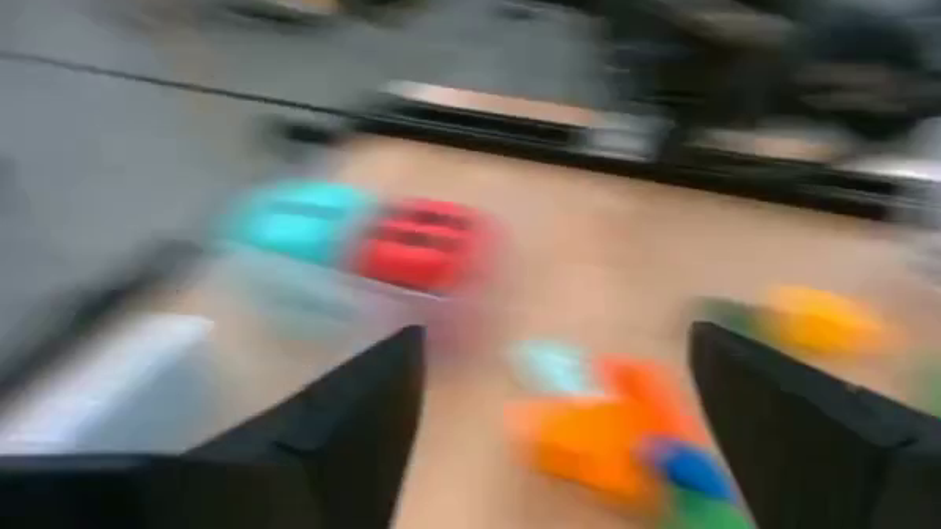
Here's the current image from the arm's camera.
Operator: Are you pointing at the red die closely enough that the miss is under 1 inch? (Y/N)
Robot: N
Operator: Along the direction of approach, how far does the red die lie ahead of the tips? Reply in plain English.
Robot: 8.0 inches along the approach axis.
